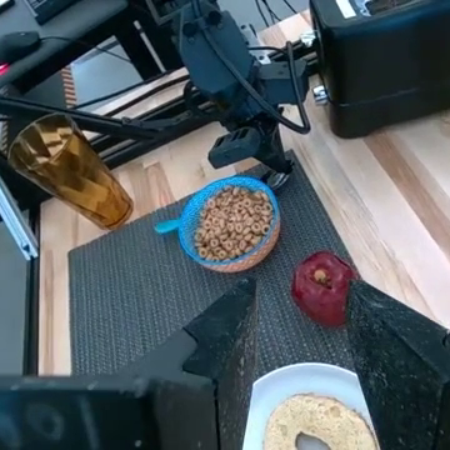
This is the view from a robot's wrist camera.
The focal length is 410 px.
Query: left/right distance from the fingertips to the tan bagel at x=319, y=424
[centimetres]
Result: right by 4.0 centimetres
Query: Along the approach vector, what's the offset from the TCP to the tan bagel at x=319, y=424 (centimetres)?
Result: ~18.7 centimetres
